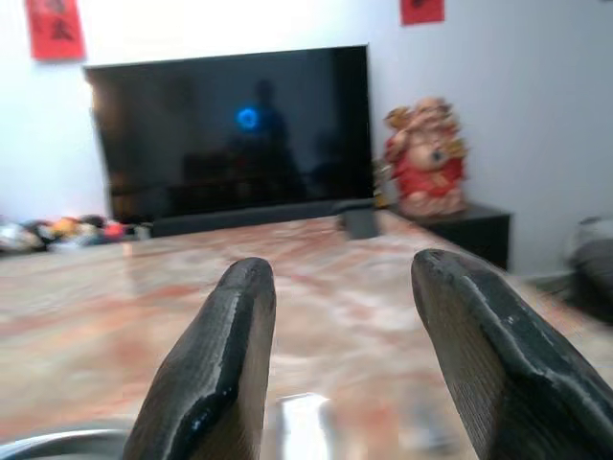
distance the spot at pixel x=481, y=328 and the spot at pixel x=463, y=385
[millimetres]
18mm

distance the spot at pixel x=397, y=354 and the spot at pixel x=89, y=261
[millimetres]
731mm

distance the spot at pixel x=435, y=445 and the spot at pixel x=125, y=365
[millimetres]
281mm

